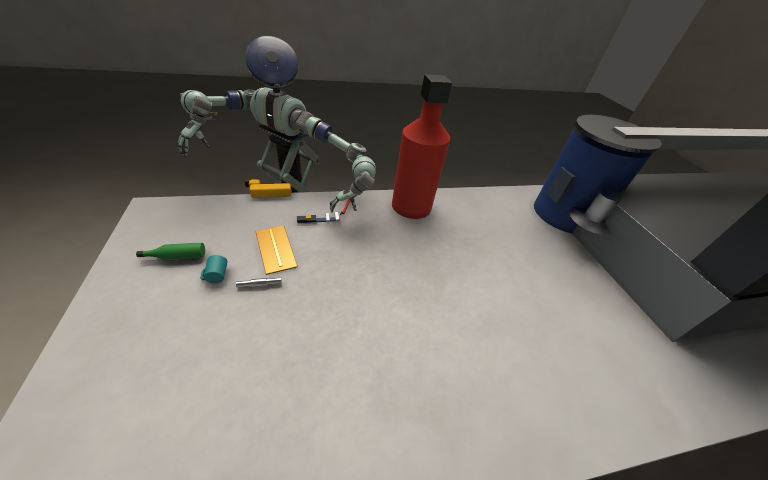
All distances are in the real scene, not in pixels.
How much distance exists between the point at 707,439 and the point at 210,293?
1896mm

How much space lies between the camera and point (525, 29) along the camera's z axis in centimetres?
598.0

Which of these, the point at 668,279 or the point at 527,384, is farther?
the point at 668,279

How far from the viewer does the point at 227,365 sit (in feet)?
3.58

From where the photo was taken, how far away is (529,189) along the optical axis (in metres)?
2.16

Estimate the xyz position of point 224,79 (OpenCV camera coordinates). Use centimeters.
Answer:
(-271.8, -273.5, 536.7)

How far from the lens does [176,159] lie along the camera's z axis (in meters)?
3.47

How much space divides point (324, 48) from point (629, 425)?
625.8cm

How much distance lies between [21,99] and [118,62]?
148.4cm

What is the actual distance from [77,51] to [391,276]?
21.730 feet

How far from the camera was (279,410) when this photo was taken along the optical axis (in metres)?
1.01

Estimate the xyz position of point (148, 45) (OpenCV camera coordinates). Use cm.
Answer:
(-373.4, -308.4, 499.4)

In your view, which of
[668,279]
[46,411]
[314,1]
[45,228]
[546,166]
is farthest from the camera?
[314,1]

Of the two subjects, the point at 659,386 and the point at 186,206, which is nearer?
the point at 659,386

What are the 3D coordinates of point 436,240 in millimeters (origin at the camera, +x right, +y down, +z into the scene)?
(280, 3, 1679)

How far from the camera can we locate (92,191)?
2.94m

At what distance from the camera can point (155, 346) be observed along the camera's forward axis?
111.3cm

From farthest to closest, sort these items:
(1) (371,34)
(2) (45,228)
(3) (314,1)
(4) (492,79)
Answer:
(4) (492,79) > (1) (371,34) > (3) (314,1) > (2) (45,228)

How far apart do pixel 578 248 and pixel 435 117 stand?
108.6 centimetres

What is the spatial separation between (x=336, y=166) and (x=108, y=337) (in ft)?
9.52

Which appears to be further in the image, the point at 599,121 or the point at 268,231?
the point at 599,121

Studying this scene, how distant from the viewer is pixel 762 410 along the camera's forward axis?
1.18 m

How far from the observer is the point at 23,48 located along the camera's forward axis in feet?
15.48
